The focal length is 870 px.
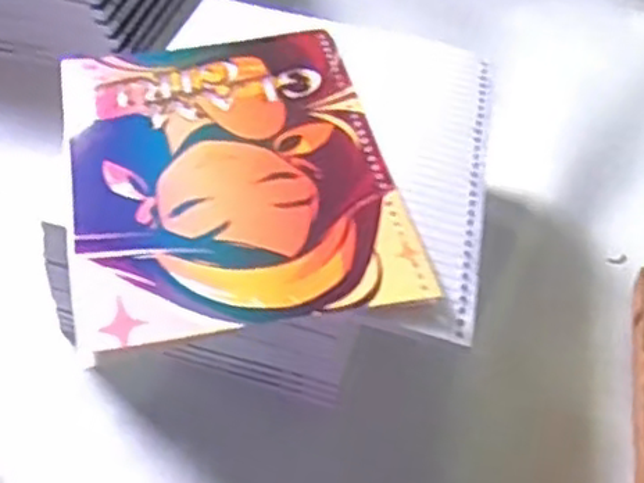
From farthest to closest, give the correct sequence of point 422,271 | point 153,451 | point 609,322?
point 609,322 → point 153,451 → point 422,271

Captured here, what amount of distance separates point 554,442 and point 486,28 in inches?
12.80

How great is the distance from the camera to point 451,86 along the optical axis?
0.460 m

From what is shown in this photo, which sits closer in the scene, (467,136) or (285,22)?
(467,136)

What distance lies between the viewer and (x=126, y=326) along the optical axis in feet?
1.110

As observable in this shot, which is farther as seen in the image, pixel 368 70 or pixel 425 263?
pixel 368 70

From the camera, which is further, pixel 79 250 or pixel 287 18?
pixel 287 18

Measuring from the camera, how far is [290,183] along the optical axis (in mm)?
396

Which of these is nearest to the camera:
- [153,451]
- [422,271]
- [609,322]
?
[422,271]

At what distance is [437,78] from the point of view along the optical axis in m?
0.463

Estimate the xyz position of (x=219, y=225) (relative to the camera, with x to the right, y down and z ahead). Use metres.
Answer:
(-0.045, -0.007, 0.379)

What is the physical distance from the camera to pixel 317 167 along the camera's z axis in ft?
1.331

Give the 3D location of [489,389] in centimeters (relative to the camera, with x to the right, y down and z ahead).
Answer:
(8.3, 7.4, 43.5)

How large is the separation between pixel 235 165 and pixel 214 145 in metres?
0.018

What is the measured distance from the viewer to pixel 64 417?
1.346 ft

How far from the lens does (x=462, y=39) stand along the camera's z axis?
0.608 metres

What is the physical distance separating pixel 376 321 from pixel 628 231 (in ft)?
0.705

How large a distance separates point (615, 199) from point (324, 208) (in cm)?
21.3

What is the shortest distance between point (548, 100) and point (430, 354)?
207 millimetres

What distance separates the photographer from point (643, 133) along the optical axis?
54.8 cm

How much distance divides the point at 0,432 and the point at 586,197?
0.345 metres

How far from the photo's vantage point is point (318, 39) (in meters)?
0.473

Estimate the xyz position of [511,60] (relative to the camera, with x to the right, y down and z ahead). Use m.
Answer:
(0.128, -0.123, 0.593)
